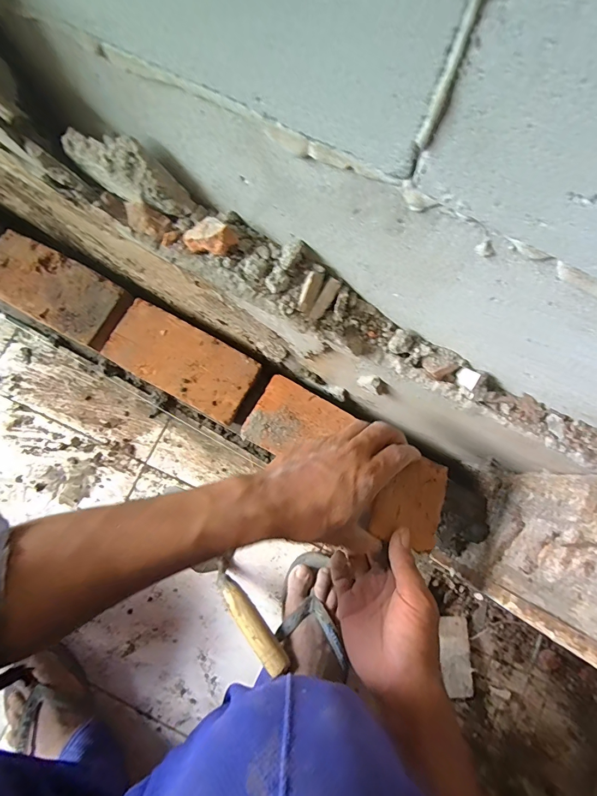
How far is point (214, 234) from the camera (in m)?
0.288
